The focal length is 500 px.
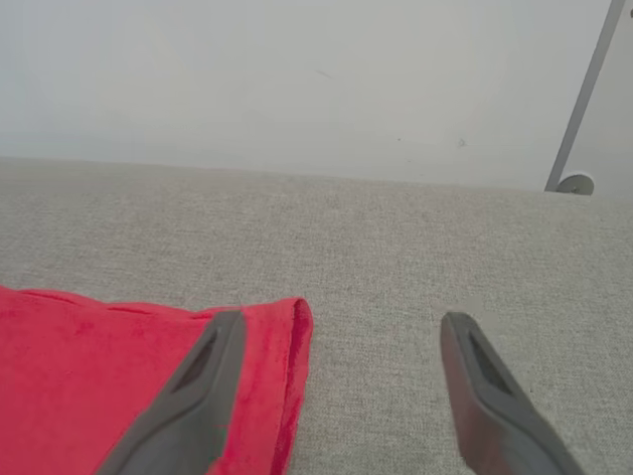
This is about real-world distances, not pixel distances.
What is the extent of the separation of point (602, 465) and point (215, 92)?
0.446m

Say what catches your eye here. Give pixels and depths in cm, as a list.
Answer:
- pale wall [197, 9]: 45.7 cm

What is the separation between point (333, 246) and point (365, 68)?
0.257 metres

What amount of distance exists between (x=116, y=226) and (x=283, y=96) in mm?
262

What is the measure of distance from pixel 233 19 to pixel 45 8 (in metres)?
0.171

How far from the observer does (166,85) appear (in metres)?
0.500

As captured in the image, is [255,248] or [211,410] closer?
[211,410]

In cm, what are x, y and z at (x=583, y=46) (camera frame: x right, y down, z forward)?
(23.7, -16.9, 44.2)

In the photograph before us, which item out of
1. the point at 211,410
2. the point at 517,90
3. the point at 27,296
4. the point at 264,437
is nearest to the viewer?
the point at 211,410

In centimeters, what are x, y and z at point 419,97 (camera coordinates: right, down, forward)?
(9.8, -13.4, 48.3)

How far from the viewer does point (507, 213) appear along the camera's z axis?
32.6 centimetres

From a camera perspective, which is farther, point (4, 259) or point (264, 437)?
point (4, 259)

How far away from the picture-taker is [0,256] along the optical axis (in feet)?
0.849

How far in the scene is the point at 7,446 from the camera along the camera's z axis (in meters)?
0.172

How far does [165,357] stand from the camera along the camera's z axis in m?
0.203

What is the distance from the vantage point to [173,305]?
0.231 meters

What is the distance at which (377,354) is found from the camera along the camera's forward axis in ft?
0.696

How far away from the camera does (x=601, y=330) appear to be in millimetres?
233
